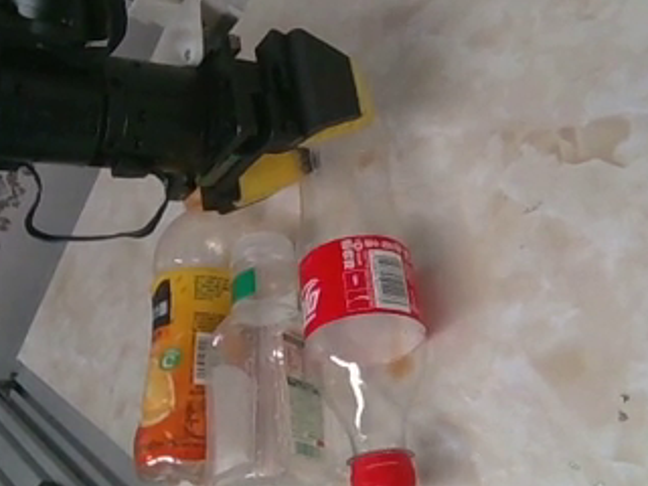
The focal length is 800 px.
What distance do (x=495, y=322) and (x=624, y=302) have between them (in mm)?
67

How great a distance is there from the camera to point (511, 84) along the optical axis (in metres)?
0.45

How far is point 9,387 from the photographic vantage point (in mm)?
782

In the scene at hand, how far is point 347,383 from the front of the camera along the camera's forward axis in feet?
1.31

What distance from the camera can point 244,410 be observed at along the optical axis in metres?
0.42

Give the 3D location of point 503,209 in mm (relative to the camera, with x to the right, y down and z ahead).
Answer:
(95, -18, 418)

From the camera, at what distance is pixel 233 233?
0.54 m

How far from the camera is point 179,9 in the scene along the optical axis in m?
0.42

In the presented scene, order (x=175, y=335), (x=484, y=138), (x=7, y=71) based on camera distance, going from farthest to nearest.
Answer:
(x=175, y=335) → (x=484, y=138) → (x=7, y=71)

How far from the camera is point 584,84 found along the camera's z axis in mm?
410

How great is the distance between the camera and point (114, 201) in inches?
28.75

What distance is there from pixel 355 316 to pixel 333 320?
11mm

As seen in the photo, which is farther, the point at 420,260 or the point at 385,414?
the point at 420,260

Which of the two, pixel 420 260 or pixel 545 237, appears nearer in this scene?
pixel 545 237

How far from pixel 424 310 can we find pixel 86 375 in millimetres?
343

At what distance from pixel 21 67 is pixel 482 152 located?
241 millimetres

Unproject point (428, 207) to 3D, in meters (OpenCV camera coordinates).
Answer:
(0.060, -0.020, 0.457)

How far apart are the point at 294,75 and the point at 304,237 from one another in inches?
5.02

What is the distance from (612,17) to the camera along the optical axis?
0.41m

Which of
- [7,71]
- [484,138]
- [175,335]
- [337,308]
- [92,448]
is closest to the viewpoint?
[7,71]

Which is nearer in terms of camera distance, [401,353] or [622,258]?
[622,258]

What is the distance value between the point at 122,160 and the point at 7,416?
44.2cm

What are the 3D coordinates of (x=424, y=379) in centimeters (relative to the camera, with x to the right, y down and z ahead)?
(5.2, 7.1, 41.6)
